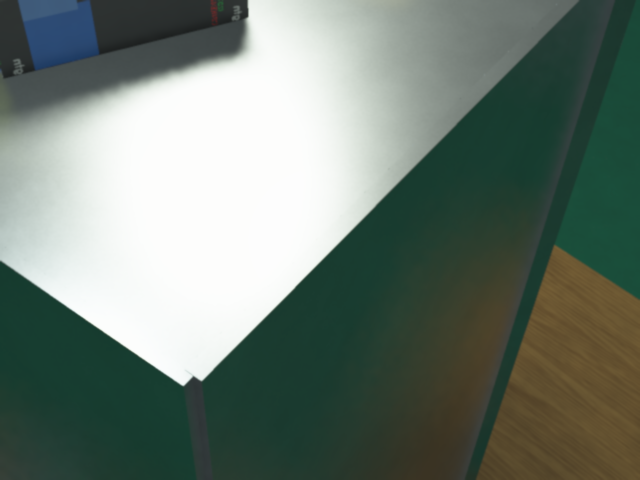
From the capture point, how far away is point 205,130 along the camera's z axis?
0.281 metres

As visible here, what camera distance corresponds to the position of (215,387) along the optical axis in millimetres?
226

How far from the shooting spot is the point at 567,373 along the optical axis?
102.1 centimetres

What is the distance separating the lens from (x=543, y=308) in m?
1.085

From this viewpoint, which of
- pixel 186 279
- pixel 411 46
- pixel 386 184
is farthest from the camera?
pixel 411 46

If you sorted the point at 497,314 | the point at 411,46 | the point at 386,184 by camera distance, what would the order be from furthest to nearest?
the point at 497,314 → the point at 411,46 → the point at 386,184

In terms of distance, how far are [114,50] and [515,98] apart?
145 mm

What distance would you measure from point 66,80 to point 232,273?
103 millimetres

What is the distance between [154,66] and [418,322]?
14.6cm

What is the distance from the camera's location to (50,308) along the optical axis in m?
0.241

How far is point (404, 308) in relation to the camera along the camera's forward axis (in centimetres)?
33.6

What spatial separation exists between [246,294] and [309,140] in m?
0.065

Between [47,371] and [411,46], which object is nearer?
[47,371]

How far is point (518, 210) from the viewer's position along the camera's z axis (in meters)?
0.419

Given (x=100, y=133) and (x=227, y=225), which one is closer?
(x=227, y=225)

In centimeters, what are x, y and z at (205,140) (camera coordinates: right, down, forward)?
(-3.6, -3.1, 27.8)

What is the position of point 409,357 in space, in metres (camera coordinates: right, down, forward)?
(0.038, 0.050, 0.376)

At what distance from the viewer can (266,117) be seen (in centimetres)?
28.7

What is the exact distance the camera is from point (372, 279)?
289mm

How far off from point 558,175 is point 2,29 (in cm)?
28.6

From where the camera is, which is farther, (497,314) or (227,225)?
(497,314)

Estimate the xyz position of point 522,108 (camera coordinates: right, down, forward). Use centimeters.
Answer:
(7.8, -5.1, 34.3)

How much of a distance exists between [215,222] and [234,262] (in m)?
0.016
